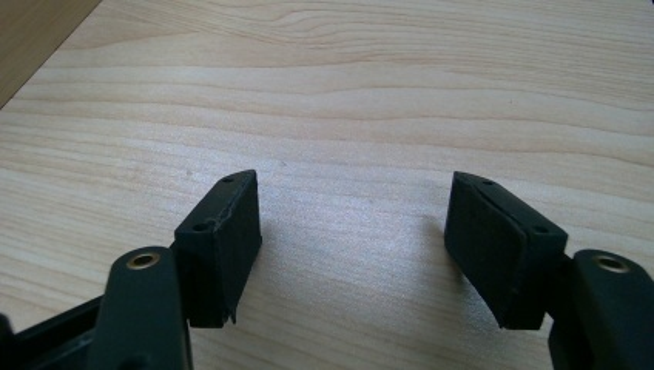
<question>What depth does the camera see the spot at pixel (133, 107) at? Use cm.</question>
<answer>13 centimeters.</answer>
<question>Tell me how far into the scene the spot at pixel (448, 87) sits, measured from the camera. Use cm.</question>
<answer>14 centimeters.</answer>
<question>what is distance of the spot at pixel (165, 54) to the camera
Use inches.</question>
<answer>6 inches.</answer>
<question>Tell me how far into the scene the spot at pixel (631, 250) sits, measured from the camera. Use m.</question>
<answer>0.11 meters.</answer>
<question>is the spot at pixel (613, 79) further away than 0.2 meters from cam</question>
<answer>No.</answer>
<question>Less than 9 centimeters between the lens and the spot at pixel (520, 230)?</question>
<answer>Yes.</answer>
